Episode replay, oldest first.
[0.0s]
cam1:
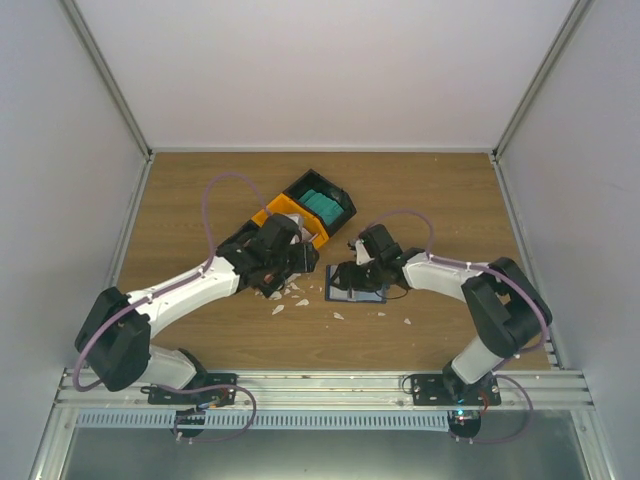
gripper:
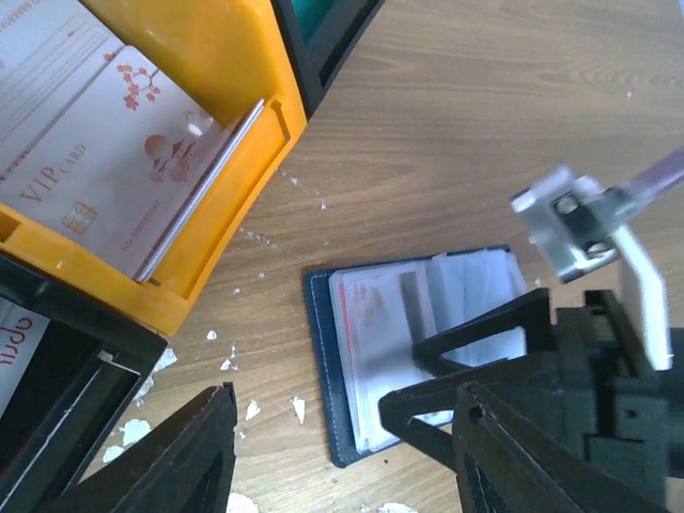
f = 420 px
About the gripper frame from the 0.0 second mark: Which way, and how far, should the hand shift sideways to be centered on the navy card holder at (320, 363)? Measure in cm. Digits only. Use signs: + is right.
-1
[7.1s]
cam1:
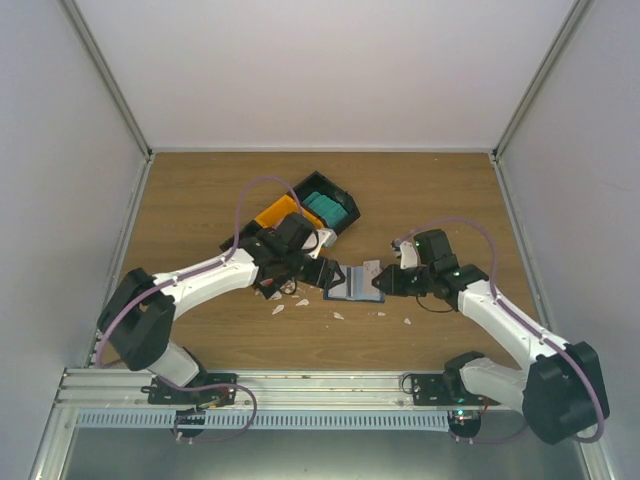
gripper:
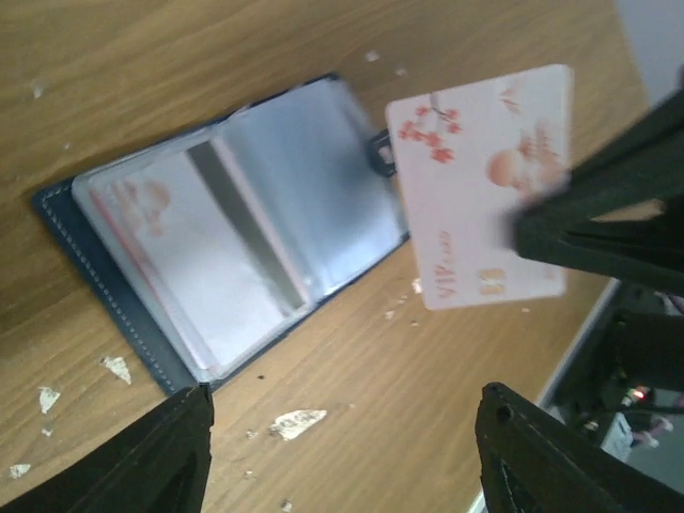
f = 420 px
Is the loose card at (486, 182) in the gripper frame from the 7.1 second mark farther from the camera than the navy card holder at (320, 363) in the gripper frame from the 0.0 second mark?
no
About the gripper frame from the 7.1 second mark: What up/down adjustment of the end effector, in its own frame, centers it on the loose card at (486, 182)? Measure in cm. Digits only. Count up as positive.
4
